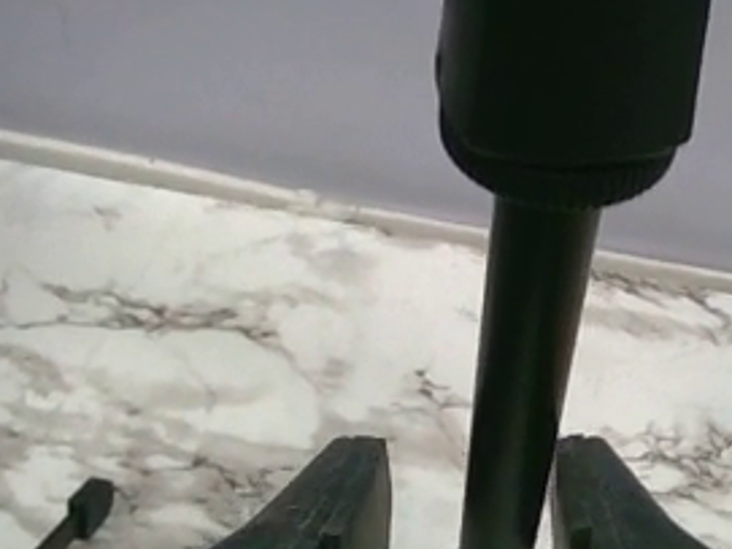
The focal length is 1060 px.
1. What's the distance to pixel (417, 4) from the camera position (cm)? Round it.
44 cm.
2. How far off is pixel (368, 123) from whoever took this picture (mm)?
487 mm.
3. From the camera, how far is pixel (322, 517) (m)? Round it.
0.11 m.
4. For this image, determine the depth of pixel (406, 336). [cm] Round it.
44 cm.
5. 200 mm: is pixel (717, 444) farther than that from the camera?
Yes.
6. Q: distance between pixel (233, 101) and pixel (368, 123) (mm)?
64 mm.
